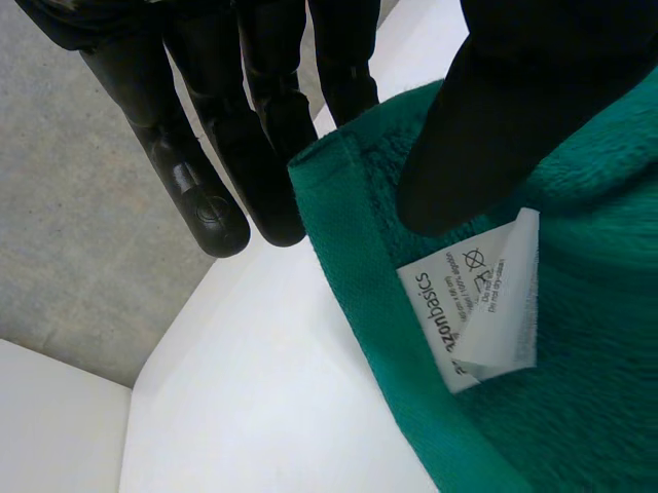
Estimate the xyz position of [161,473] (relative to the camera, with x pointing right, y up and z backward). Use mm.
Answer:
(-154, -206, -366)

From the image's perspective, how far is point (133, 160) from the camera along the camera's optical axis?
56.6 cm

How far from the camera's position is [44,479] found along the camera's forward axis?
0.402 m

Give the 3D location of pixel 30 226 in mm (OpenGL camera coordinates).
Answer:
(-405, 32, -541)

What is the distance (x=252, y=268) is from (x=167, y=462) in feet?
0.704

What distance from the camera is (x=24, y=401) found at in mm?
477

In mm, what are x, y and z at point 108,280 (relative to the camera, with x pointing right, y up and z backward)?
(-327, -46, -593)

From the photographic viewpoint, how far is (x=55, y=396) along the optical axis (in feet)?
1.677

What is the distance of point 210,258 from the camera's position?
25.12 inches

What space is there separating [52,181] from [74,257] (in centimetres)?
10.8

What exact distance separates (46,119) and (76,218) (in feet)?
0.433

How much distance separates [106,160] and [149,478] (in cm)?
40.6

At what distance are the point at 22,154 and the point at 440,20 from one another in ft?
1.777

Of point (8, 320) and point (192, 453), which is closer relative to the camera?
point (192, 453)

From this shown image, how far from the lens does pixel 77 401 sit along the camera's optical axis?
0.530 metres

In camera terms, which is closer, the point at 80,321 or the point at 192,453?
the point at 192,453

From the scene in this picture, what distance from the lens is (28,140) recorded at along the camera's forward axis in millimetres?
517

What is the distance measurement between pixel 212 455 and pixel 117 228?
39.4 cm

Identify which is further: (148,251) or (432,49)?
(148,251)

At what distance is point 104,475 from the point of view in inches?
17.59

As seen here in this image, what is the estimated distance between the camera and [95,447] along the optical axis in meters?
0.475
